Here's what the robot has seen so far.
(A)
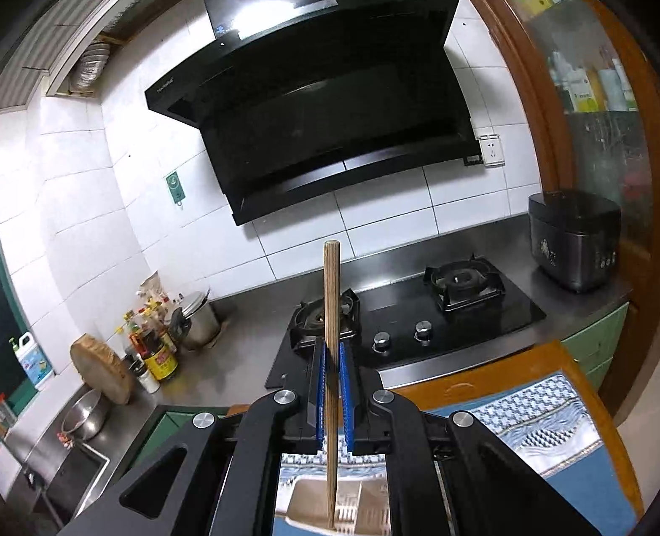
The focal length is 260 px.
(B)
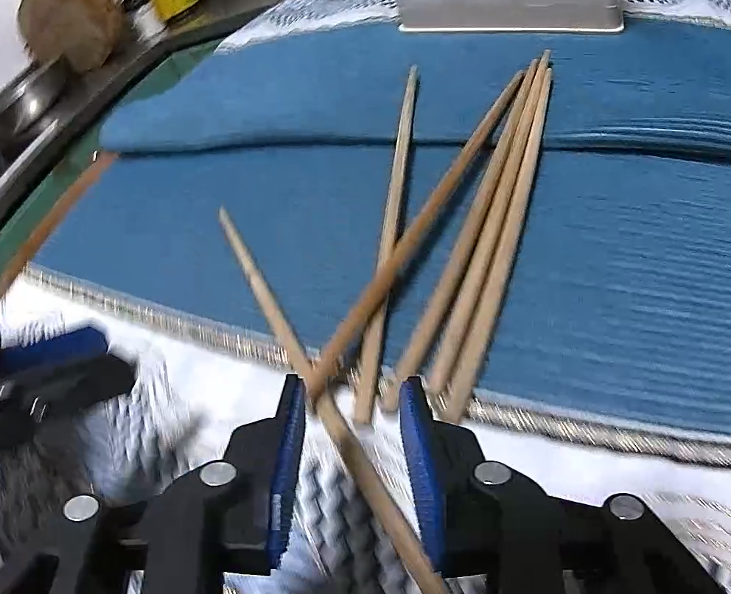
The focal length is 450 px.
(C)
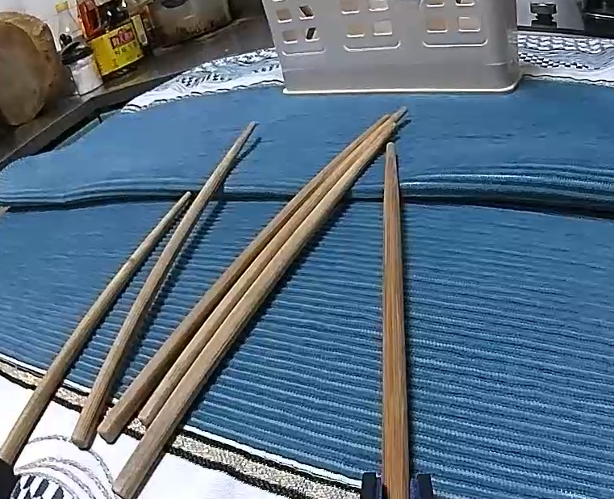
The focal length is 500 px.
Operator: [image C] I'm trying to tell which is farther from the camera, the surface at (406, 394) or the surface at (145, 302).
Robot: surface at (145, 302)
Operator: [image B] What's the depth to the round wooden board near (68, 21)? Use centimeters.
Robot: 76.6
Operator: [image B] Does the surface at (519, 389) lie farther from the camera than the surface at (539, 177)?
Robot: No.
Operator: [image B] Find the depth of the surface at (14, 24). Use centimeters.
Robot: 83.2
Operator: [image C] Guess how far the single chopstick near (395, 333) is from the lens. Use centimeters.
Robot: 16.0
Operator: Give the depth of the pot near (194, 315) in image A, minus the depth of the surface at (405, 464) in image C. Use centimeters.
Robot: 79.4
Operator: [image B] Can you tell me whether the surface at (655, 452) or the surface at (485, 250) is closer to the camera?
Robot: surface at (655, 452)
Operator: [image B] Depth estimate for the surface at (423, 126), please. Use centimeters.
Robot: 24.6
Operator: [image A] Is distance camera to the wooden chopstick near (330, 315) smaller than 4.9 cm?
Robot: No.
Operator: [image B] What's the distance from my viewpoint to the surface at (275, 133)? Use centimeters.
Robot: 29.0
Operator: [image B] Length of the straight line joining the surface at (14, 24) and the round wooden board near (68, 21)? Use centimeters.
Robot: 32.8
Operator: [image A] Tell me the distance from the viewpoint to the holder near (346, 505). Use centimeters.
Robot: 20.3
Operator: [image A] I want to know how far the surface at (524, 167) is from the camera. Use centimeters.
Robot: 74.5
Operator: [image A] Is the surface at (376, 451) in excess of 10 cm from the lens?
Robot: No.
